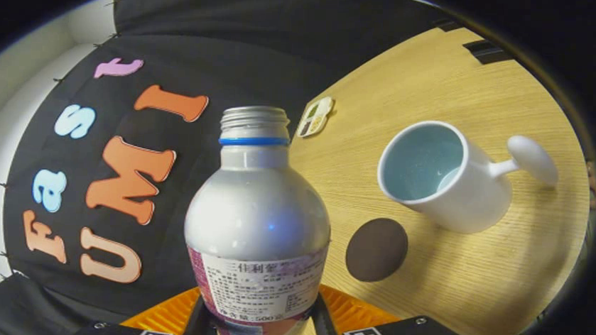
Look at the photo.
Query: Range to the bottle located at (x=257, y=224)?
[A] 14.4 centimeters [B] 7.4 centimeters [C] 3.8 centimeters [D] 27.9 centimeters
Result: [B]
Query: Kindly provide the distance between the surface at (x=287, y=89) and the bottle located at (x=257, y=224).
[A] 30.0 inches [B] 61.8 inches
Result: [A]
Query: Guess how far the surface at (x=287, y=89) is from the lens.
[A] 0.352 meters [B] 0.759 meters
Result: [B]
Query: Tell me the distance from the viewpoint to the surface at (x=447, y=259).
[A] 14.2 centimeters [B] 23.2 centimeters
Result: [A]
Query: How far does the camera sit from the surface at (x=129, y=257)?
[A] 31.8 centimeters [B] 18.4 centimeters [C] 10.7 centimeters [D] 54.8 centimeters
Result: [D]
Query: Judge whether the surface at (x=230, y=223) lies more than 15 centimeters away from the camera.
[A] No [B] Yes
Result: [A]
